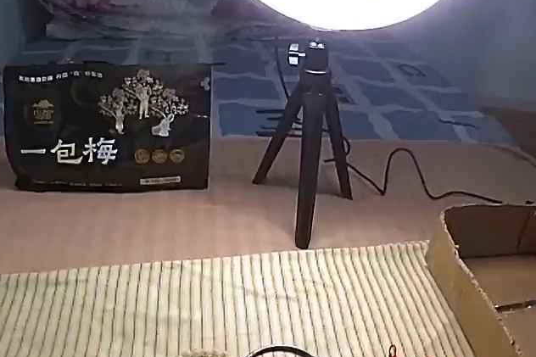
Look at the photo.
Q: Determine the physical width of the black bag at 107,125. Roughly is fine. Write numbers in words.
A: Fifteen centimetres
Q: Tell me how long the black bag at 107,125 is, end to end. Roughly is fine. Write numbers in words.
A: Twenty-four centimetres
